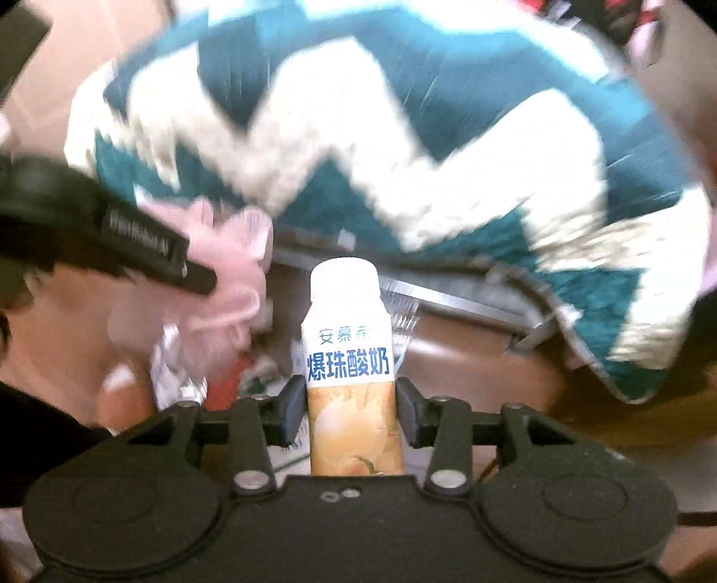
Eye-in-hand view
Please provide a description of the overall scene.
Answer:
A black gripper at the bottom of the view has its two jaws on either side of a white-capped bottle with Chinese lettering and an orange-toned lower label. Behind it is a large piece of fabric with a teal and white zigzag pattern, above a brownish surface with assorted items. A soft-looking pink object and a dark mechanical arm are visible on the left.
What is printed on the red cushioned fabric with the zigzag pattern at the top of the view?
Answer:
The fabric is teal and white, not red.
Estimate, in the real 3D scene, the distance from the spot at (371, 146) to the spot at (472, 178). [cm] Leave out the unit.
Answer:
7.8
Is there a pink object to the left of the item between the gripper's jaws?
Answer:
Yes, there is.
